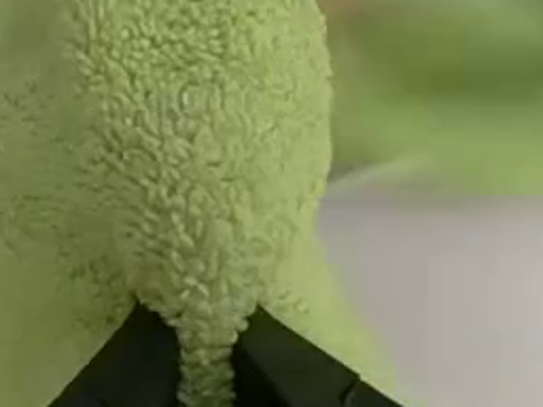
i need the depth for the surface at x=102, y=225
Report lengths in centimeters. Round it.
about 10 cm

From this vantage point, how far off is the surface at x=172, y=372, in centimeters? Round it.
about 8 cm

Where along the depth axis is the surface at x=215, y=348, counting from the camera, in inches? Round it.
about 3 in

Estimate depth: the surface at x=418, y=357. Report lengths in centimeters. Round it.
about 27 cm

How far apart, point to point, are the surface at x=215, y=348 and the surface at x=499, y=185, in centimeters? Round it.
about 20 cm

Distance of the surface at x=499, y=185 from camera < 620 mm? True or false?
true

